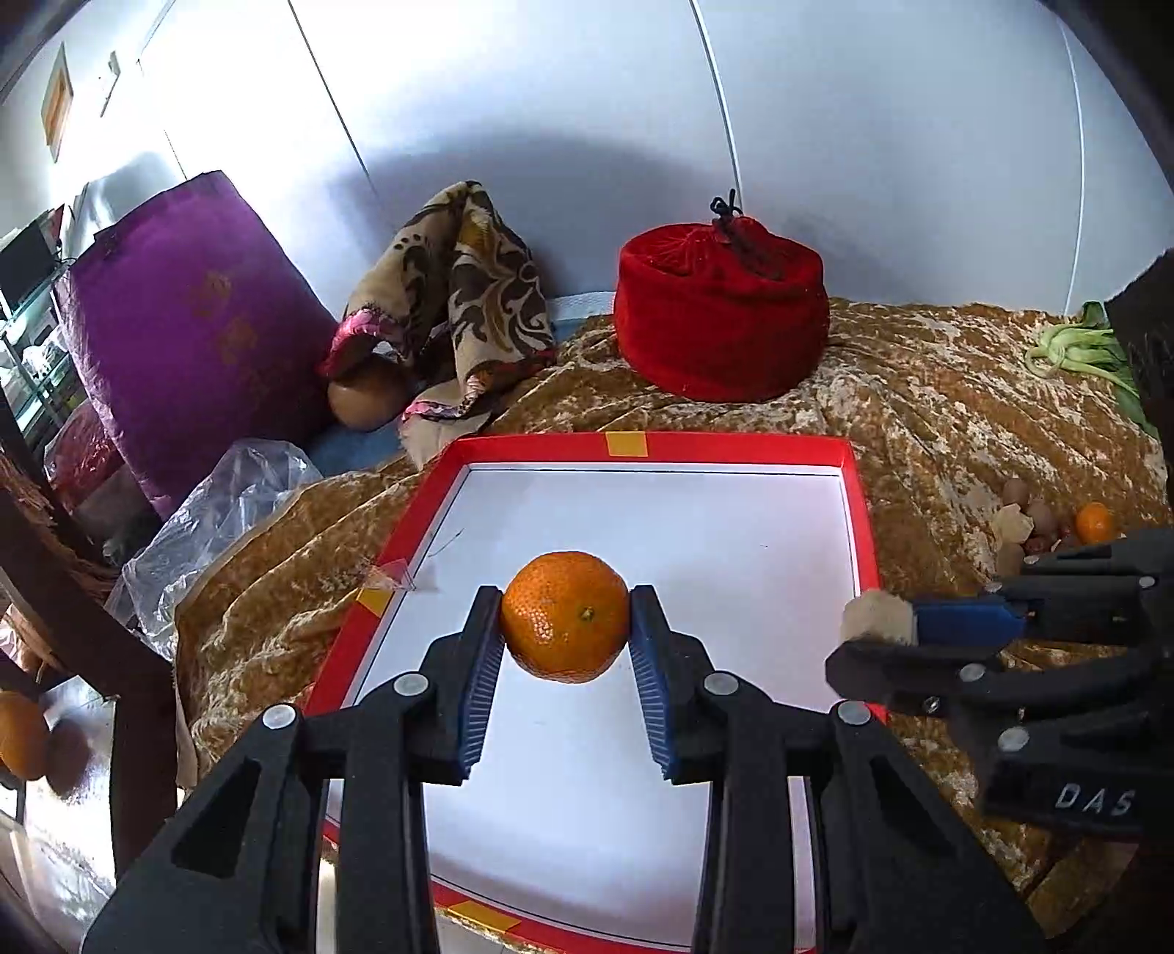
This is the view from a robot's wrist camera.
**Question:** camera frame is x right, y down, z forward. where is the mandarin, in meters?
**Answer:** (0.000, 0.032, 0.103)

